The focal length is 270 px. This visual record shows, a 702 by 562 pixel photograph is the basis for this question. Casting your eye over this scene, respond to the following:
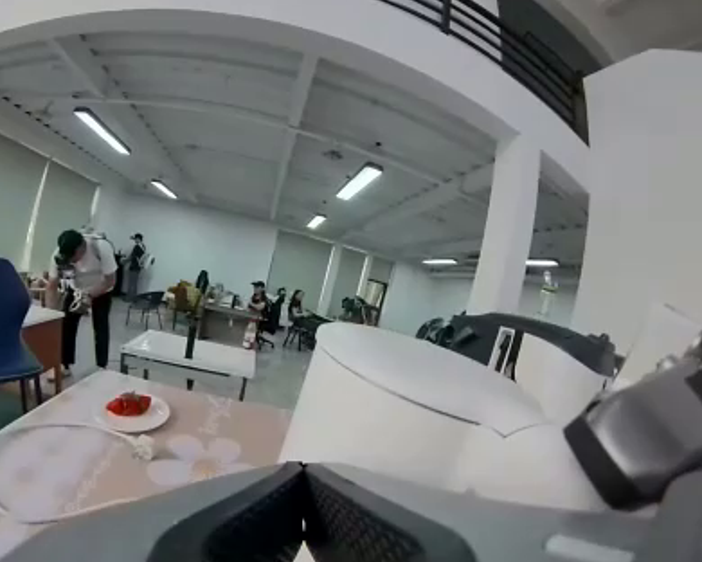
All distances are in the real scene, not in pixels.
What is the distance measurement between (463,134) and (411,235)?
270.2 centimetres

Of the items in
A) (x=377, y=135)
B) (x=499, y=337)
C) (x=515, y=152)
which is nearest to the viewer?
(x=499, y=337)

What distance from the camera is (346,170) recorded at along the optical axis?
3.698 m

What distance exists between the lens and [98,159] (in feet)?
11.691

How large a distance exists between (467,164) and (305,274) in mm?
3292

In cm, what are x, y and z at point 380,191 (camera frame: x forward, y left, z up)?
(421.8, -46.7, 136.6)

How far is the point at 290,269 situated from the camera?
506.7 centimetres

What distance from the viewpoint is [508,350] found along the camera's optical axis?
3.299 ft

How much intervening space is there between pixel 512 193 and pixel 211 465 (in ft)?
7.052

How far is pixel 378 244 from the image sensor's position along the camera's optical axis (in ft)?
16.548

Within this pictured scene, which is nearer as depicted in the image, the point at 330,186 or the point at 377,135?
the point at 377,135

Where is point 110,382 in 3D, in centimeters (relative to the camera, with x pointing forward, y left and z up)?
(45.3, 55.8, -22.0)

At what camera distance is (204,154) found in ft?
11.825

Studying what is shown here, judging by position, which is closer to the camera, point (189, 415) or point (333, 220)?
point (189, 415)

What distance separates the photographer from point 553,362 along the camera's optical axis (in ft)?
2.778

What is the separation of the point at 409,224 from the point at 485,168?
2.234m

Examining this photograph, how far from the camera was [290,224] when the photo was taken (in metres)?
5.205

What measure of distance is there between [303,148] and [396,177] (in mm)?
1254

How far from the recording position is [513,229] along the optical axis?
67.84 inches

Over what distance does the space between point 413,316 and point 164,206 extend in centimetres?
523.4

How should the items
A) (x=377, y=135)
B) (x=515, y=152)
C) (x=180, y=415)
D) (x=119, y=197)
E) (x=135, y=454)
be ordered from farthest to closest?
(x=119, y=197) → (x=377, y=135) → (x=515, y=152) → (x=180, y=415) → (x=135, y=454)

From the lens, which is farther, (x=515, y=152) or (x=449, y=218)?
(x=449, y=218)

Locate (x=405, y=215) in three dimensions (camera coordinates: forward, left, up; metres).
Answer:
(4.292, -0.854, 1.022)
